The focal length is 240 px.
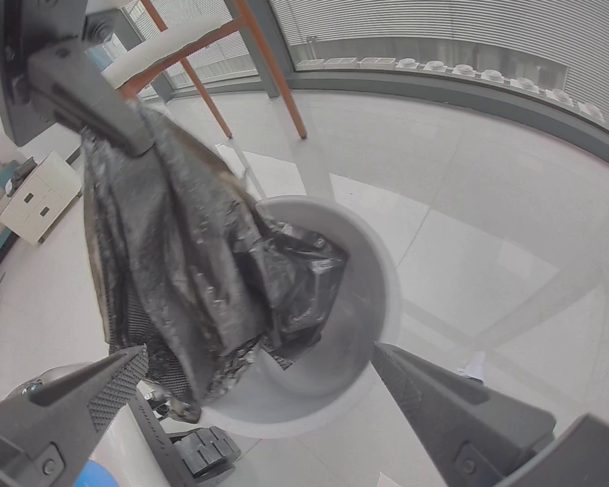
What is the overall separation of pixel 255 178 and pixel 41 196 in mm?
1627

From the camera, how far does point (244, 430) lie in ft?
0.45

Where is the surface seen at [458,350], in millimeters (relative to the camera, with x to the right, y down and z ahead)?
(225, 152, 303)

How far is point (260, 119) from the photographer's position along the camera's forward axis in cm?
86.6

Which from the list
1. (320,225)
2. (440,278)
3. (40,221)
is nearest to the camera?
(320,225)

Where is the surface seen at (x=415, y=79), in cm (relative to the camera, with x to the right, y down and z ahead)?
(37.8, -51.3, 64.3)

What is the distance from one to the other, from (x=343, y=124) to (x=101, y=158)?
730mm

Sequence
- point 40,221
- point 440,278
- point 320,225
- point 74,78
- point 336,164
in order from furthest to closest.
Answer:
1. point 40,221
2. point 336,164
3. point 440,278
4. point 320,225
5. point 74,78

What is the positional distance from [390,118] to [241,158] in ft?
1.58

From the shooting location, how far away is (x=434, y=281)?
37.3 centimetres

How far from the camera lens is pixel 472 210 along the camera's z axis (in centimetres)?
42.0

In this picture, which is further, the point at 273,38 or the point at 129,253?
the point at 273,38

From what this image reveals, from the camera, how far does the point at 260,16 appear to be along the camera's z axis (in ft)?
2.26

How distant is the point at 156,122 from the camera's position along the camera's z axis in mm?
86

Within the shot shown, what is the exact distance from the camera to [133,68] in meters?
0.23

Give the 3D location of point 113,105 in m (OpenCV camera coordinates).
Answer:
(-0.078, -0.059, 0.070)

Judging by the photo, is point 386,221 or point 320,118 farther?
point 320,118

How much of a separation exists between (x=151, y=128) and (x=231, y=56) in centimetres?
141.3

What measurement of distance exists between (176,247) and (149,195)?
1.04 inches

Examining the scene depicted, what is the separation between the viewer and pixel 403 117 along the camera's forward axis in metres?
0.63

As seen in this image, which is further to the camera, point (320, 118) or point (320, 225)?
point (320, 118)

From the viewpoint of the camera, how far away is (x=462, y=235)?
40.1cm

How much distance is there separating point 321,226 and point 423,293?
22.7 cm
